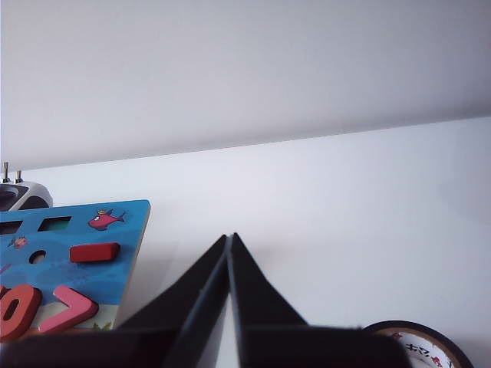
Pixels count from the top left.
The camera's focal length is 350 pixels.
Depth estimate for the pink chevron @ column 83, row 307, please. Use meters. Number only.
0.215
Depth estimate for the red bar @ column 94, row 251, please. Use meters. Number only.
0.245
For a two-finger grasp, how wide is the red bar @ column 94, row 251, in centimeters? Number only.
1.3
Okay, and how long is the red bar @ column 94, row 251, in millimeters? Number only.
34
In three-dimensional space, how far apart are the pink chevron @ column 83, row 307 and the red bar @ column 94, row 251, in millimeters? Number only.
42
